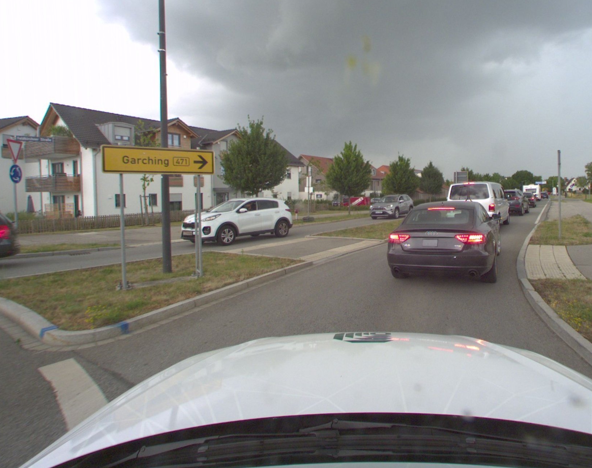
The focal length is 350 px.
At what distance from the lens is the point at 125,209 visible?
3273 centimetres

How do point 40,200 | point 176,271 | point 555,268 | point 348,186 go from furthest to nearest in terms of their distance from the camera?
point 40,200, point 348,186, point 176,271, point 555,268

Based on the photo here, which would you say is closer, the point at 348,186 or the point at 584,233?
the point at 584,233

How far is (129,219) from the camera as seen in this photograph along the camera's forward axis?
29068 millimetres

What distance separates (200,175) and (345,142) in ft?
90.2

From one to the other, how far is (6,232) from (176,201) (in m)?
26.7

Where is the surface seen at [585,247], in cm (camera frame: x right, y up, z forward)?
(730, -39, 781)

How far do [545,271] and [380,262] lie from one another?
11.4 feet

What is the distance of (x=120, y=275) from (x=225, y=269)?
6.95ft

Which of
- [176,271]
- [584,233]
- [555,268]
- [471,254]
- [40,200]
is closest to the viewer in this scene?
[471,254]

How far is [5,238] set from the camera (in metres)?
9.97

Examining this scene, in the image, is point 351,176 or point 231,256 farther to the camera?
point 351,176

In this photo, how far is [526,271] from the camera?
6.04 meters

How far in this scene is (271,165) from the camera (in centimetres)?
2286

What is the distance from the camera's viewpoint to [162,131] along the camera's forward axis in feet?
113

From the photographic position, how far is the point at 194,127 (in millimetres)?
42442

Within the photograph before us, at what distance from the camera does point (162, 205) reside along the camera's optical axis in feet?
115

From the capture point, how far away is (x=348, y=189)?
3209 cm

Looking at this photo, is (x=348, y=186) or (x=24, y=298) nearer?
(x=24, y=298)

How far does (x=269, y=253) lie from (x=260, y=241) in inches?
152

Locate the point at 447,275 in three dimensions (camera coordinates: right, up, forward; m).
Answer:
(2.34, -0.63, 5.17)

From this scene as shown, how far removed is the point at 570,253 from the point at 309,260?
20.1ft

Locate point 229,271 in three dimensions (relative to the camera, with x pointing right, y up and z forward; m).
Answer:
(-1.28, -0.73, 7.69)
